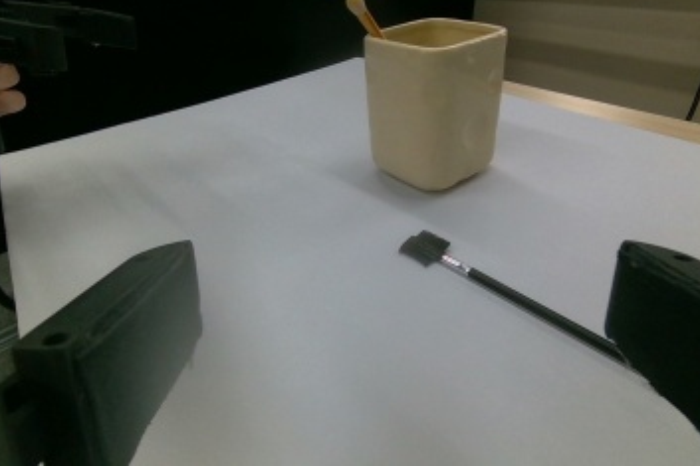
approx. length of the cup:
0.14 metres.
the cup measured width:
0.10 metres.
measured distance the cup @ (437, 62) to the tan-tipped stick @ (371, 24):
0.07 metres.
